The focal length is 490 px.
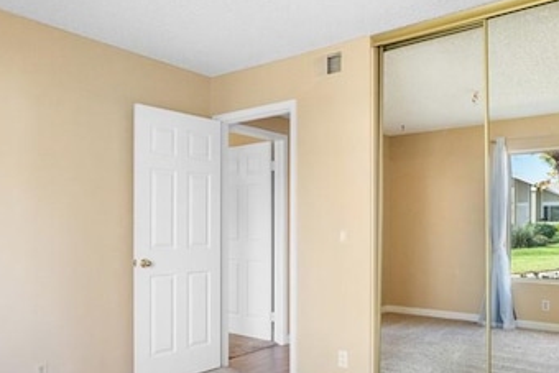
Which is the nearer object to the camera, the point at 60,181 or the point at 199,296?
the point at 60,181

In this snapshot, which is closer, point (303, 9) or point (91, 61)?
point (303, 9)

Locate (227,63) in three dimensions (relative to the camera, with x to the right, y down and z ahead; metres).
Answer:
(-0.42, -1.01, 4.18)

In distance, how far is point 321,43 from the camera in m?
3.70

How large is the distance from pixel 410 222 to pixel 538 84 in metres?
1.27

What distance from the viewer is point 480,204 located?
322cm

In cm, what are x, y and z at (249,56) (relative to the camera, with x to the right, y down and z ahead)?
(-23, -102, 400)

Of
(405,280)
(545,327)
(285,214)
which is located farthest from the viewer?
(285,214)

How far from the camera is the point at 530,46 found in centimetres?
301

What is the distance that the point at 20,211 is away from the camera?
321 centimetres

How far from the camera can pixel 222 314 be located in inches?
169

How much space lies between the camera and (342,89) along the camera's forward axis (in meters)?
3.64

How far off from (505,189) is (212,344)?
2.69m

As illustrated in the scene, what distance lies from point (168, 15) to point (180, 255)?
5.98ft

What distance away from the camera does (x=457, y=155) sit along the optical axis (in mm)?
3448

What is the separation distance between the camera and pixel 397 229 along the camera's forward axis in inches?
142

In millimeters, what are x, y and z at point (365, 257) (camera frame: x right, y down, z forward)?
(615, 505, 3397)

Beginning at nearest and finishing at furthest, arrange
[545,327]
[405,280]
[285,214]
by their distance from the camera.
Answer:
[545,327], [405,280], [285,214]

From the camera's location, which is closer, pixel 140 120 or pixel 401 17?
pixel 401 17

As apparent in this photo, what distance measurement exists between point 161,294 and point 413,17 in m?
2.73

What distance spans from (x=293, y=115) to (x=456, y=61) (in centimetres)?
126

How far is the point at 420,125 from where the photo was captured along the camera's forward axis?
3.68 m

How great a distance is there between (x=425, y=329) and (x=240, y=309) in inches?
93.1
